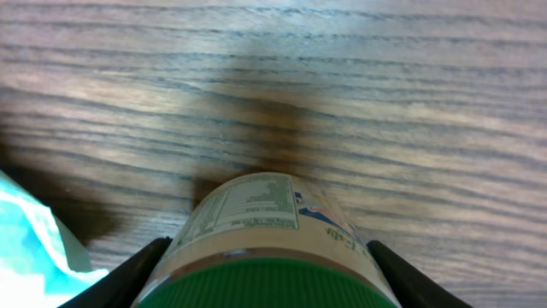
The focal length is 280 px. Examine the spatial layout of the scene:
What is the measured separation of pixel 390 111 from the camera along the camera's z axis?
0.352 ft

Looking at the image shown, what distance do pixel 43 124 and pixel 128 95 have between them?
3.6cm

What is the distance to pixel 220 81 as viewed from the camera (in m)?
0.10

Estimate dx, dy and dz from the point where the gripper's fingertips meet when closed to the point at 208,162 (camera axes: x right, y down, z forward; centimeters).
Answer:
(-2.5, -3.1, 1.6)

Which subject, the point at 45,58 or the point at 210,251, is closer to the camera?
the point at 210,251

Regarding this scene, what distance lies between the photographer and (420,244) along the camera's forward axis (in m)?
0.12

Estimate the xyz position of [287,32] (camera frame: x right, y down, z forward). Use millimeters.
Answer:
(6, -44, 101)

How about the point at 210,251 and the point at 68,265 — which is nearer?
the point at 210,251

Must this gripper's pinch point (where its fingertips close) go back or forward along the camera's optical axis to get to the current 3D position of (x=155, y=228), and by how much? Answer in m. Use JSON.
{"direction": "forward", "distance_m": 0.021}

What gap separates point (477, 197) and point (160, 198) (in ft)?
0.43

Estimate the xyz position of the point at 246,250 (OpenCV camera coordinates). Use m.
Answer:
(-0.005, 0.022, 0.062)

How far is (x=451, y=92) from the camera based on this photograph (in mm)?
106

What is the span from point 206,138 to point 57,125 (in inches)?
2.30

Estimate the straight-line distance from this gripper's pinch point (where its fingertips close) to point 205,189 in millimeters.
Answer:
38

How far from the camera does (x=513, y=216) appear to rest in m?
0.12

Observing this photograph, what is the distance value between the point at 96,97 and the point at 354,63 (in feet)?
0.33

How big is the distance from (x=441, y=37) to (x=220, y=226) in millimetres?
103

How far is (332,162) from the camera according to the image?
0.11 metres

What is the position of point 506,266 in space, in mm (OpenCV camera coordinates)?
(103, 50, 120)

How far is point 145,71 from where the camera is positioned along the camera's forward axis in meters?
0.10

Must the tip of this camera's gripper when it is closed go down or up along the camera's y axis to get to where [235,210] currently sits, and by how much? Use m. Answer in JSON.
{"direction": "up", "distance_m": 0.018}

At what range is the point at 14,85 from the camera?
10.5 cm

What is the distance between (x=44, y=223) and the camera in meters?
0.09

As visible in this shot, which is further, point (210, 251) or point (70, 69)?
point (70, 69)

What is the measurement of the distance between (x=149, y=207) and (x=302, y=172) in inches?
2.55
